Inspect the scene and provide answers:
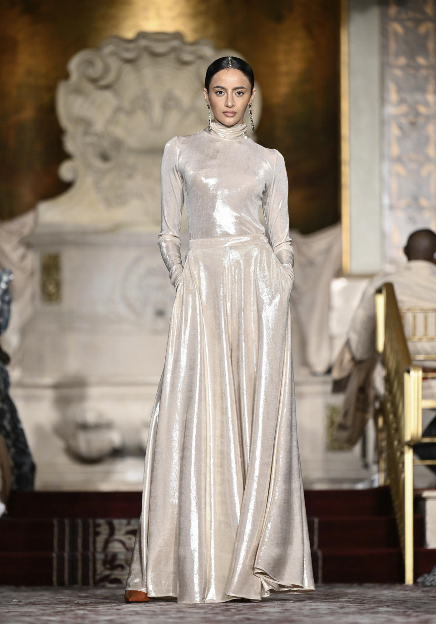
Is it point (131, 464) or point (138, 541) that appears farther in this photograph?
point (131, 464)

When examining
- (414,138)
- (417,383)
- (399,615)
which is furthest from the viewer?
(414,138)

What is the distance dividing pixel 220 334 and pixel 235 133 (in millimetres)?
732

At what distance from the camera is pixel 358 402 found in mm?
12984

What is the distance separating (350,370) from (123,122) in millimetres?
6431

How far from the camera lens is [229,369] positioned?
7.53m

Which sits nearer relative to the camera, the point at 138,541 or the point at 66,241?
the point at 138,541

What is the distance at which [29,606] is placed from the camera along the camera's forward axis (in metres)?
7.44

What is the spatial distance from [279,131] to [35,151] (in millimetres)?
2300

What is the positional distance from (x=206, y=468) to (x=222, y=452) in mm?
78

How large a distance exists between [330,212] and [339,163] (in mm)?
1269

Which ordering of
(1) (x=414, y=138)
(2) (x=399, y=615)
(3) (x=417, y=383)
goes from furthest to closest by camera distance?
(1) (x=414, y=138) > (3) (x=417, y=383) > (2) (x=399, y=615)

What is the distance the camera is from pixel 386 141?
1780cm

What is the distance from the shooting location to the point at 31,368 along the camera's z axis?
60.7 ft

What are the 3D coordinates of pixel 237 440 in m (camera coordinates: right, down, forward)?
(0.07, 0.45, 7.48)

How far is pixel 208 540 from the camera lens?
7.32m

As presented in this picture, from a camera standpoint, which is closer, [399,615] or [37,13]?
[399,615]

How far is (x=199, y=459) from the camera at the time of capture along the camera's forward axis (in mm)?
7398

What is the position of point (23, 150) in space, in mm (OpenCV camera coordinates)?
(-1814, -1509, 20156)

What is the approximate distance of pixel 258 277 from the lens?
761 cm

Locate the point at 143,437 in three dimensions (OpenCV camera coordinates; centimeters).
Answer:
(-62, 104, 1792)

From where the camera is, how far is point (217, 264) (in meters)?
7.63

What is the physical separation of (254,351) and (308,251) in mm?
11348
